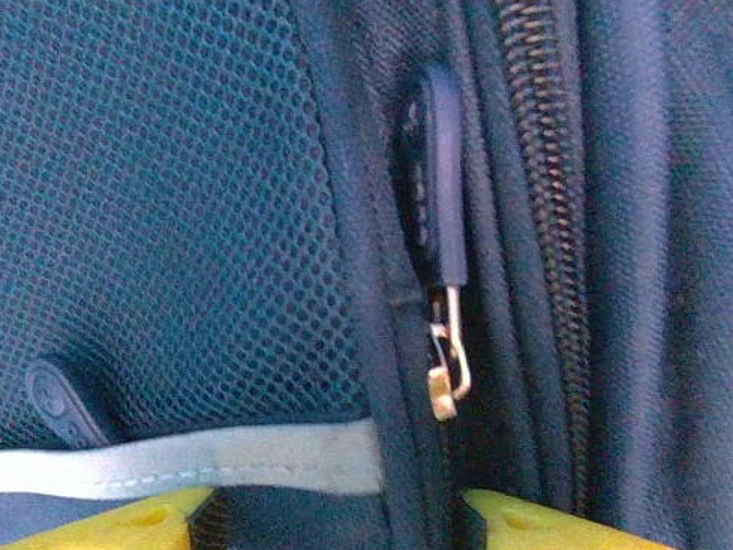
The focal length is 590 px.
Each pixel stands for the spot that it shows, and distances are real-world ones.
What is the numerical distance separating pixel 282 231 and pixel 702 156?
0.182 feet

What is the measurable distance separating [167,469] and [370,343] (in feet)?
0.142

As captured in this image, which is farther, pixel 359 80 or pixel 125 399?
pixel 125 399

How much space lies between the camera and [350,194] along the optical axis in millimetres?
71

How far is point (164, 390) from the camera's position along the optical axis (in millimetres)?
89

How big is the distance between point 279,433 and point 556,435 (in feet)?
0.125

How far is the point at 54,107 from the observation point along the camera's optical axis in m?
0.082

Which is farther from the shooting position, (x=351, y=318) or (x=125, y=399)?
(x=125, y=399)

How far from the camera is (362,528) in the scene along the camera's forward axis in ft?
0.251

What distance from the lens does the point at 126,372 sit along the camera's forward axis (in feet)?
0.304

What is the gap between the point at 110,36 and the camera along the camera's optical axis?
0.250 feet

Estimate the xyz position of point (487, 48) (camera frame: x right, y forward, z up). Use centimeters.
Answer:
(1.5, 7.5, 2.8)

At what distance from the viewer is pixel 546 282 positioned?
7.9 centimetres

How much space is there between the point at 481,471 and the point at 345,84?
58 mm

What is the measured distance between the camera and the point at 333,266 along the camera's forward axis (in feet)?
0.236

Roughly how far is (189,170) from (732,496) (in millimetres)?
89

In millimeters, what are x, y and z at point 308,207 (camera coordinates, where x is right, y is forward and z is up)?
(-7, 72, 8)

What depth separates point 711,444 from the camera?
0.084 meters

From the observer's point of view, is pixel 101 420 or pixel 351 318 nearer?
pixel 351 318

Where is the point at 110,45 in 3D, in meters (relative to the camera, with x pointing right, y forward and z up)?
(-0.034, 0.077, 0.031)

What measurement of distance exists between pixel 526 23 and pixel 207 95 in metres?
0.040
